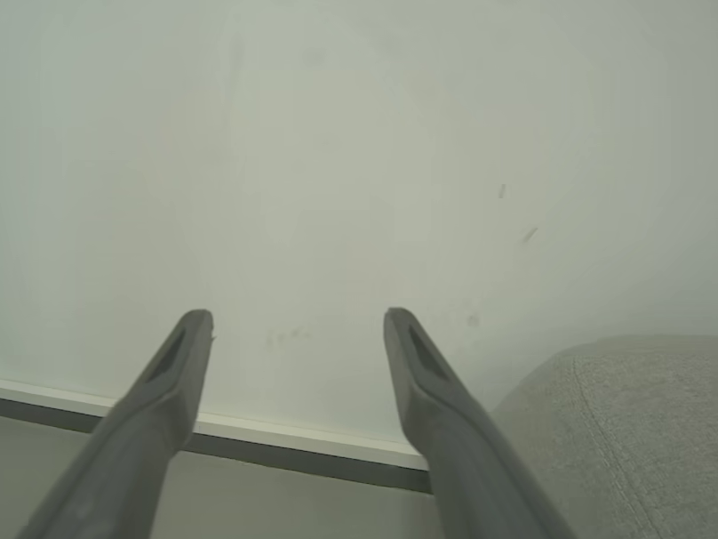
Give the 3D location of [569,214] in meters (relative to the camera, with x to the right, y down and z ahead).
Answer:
(0.182, -0.047, 0.398)

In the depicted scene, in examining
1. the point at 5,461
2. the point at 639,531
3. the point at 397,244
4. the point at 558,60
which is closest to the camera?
the point at 639,531

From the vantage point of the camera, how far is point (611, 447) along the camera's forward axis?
0.212 meters

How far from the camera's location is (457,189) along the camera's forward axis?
1.308ft

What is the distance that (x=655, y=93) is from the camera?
0.361 meters

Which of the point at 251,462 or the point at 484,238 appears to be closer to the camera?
the point at 484,238

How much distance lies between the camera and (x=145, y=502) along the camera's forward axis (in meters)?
0.066

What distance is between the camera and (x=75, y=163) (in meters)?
0.422

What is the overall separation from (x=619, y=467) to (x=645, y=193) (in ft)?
0.881

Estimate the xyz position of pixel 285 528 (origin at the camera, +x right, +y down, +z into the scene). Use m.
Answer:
(-0.086, 0.306, 0.470)

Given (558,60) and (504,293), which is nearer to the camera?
(558,60)

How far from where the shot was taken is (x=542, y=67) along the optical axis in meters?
0.361

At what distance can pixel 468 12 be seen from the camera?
352 mm

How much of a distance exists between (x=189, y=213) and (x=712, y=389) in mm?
427

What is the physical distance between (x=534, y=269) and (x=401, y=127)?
0.589 feet

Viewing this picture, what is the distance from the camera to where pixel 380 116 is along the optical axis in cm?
38.4

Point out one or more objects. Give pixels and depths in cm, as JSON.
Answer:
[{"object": "wall", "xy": [315, 133], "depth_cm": 39.3}]

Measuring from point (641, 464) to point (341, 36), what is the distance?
0.356 meters
